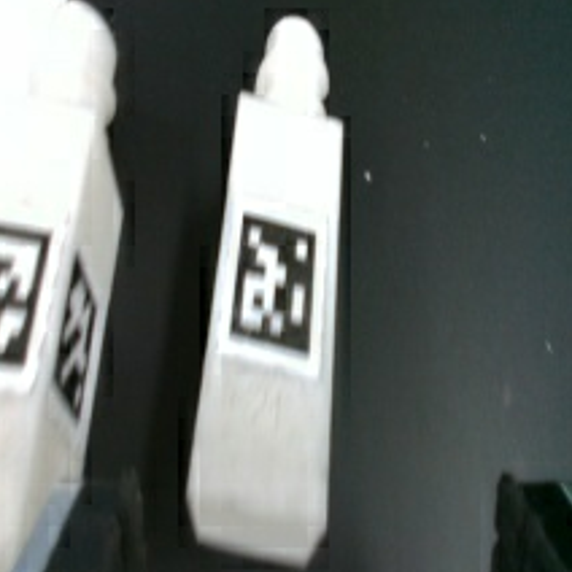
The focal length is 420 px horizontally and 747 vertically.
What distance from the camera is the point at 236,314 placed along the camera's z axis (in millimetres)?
101

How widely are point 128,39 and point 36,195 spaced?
0.219 feet

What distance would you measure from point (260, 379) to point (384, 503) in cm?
5.0

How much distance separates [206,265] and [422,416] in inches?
2.89

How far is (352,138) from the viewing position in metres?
0.158

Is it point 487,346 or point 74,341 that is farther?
point 487,346

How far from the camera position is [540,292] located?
0.489 feet

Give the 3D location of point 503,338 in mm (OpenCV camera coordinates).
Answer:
(73, 10, 143)

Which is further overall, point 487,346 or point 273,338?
point 487,346

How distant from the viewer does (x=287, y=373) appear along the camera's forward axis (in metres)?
0.099

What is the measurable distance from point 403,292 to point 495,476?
4.2 cm

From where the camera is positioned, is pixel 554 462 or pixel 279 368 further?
pixel 554 462

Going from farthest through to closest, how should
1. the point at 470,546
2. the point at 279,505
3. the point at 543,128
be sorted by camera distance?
the point at 543,128 > the point at 470,546 > the point at 279,505

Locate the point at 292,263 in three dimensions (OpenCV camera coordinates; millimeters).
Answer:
(2, -3, 106)

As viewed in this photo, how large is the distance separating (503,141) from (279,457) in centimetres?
12.3

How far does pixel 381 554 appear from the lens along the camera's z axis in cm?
12.1

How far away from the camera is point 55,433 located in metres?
0.101

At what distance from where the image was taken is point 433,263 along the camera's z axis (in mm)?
147

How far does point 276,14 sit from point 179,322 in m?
0.082

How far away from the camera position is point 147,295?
0.437 ft

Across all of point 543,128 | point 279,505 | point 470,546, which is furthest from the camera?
point 543,128

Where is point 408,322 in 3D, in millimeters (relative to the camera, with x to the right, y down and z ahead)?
(41, 7, 141)

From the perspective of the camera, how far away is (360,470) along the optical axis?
12.6 centimetres
